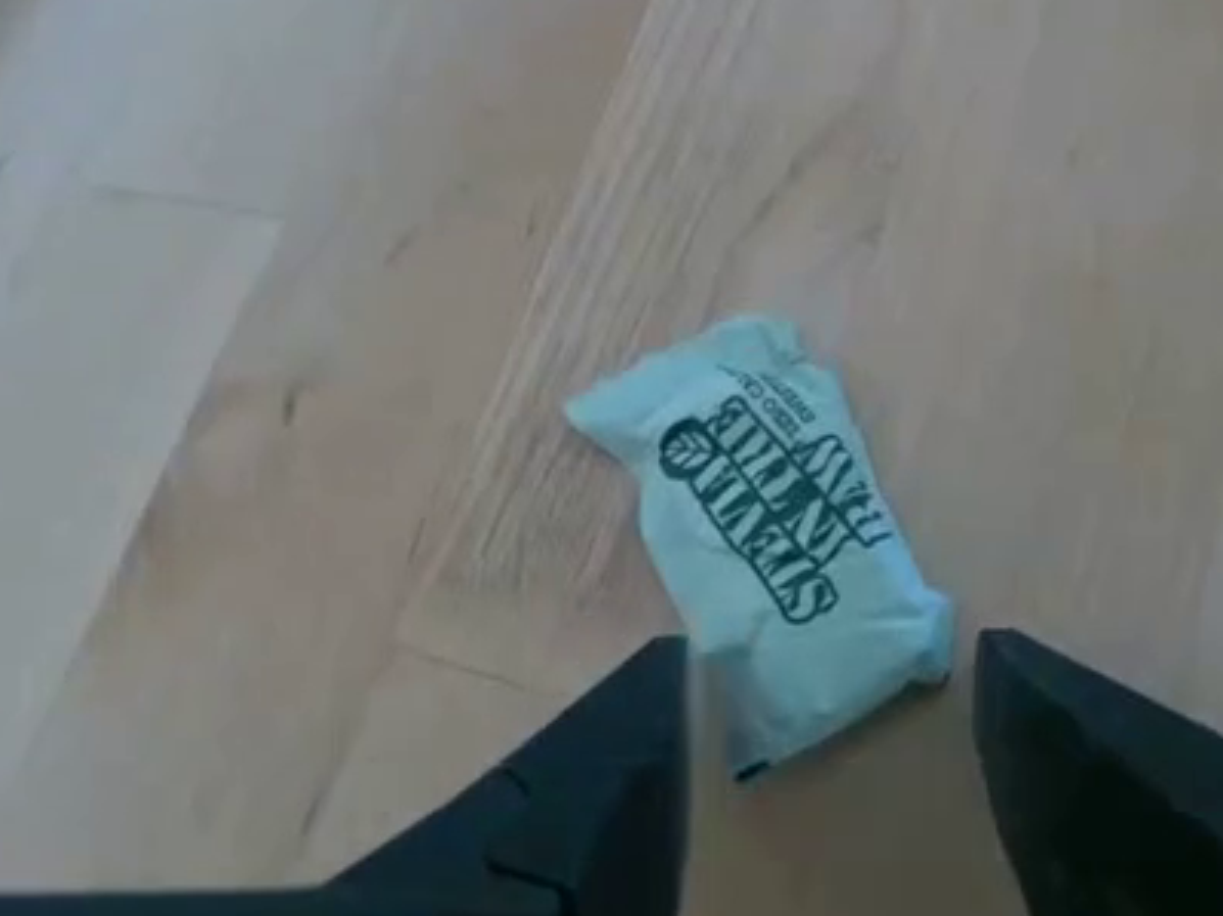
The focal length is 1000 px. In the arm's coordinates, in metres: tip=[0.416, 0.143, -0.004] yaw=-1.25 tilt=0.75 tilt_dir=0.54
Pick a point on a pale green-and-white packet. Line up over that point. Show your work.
Pale green-and-white packet: at (773, 543)
Where the gripper would land: (827, 665)
Error right in the picture ~ -0.006 m
Error up in the picture ~ 0.014 m
Picture right, in the arm's axes = (cos(yaw), sin(yaw)) = (cos(-1.25), sin(-1.25)) = (0.315, -0.949)
Picture up, in the arm's axes = (-sin(yaw), cos(yaw)) = (0.949, 0.315)
Move = error right * picture right + error up * picture up = -0.006 * (0.315, -0.949) + 0.014 * (0.949, 0.315) = (0.011, 0.010) m
Target = tip + move = (0.416, 0.143) + (0.011, 0.010) = (0.427, 0.153) m
Length of the move = sqrt(0.011**2 + 0.010**2) = 0.015 m
Lined up already (within 0.02 m)? 0.015 < 0.02, so yes
